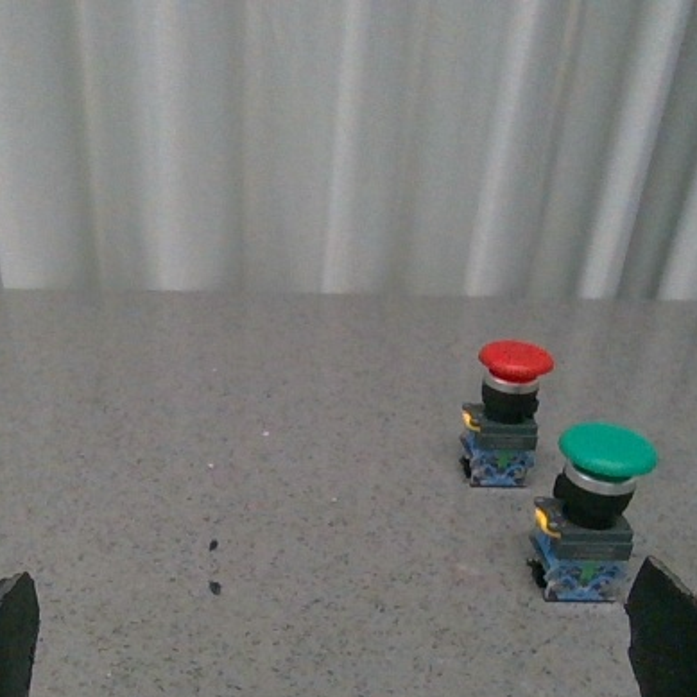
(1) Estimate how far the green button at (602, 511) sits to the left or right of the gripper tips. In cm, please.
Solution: Right: 13.5 centimeters
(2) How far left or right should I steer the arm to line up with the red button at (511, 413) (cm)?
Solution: Right: 12.7 centimeters
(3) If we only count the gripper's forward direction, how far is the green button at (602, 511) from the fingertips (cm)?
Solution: Roughly 16.3 centimeters
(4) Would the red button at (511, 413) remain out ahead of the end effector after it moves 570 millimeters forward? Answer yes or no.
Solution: No
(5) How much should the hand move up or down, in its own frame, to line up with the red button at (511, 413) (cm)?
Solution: Down: 10.7 centimeters
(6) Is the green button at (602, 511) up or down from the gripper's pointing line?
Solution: Down
